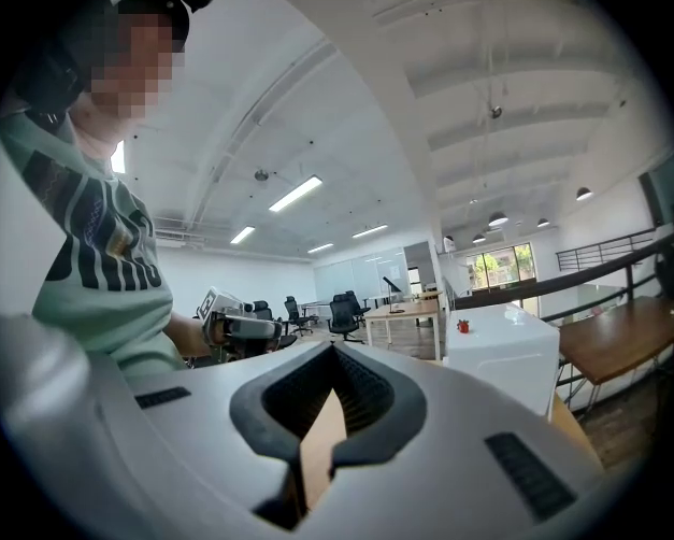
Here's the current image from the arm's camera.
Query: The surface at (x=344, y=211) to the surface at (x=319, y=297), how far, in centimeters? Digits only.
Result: 346.2
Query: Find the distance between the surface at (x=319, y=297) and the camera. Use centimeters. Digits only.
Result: 647.9
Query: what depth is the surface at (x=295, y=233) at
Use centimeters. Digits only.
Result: 615.2
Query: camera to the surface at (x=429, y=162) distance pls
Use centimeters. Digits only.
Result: 114.8
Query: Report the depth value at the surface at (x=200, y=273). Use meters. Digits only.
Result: 4.058
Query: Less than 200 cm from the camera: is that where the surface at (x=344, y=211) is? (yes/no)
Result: No
